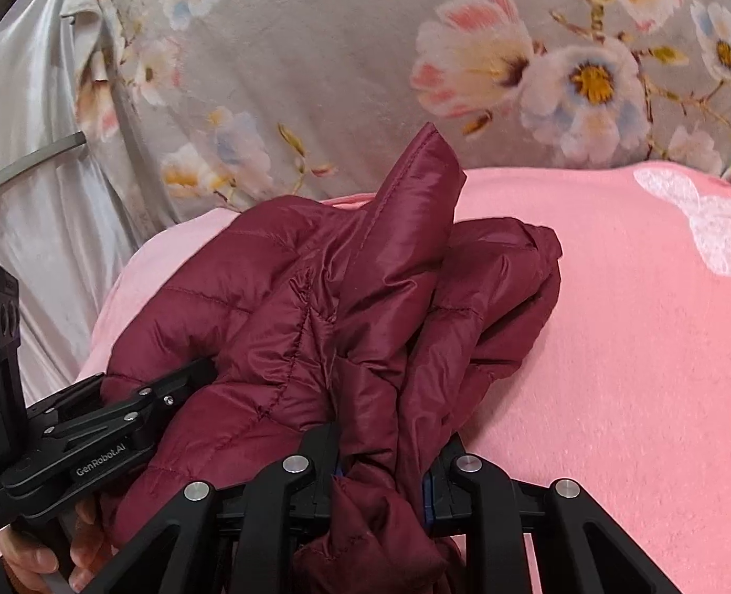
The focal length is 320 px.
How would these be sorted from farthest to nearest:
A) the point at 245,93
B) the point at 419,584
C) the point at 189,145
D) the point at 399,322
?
the point at 189,145 > the point at 245,93 > the point at 399,322 > the point at 419,584

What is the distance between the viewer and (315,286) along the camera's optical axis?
130 mm

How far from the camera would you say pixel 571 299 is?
215 mm

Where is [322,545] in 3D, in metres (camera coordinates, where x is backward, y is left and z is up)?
(-0.063, 0.011, -0.061)

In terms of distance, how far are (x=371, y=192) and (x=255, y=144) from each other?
22.0 centimetres

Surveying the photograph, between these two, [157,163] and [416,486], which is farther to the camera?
[157,163]

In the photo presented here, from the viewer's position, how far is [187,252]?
1.644 feet

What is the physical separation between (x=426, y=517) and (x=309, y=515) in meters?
0.028

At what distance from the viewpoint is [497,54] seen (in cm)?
30.8

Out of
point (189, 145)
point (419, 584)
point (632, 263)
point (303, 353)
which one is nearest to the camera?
point (419, 584)

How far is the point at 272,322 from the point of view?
132 millimetres

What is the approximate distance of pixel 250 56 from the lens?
373mm

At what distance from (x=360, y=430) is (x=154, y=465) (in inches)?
3.83

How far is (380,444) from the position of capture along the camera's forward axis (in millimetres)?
76

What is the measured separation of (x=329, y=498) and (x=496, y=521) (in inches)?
1.59

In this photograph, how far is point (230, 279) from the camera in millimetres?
179

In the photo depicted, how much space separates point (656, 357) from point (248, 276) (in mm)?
256

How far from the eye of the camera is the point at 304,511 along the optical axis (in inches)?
2.52

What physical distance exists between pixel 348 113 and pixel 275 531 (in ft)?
1.603

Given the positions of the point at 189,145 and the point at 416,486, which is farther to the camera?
the point at 189,145

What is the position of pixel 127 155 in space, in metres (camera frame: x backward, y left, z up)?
(-0.480, 0.480, 0.294)

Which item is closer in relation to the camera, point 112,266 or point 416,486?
point 416,486

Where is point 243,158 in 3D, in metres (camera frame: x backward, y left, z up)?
(-0.522, 0.220, 0.251)
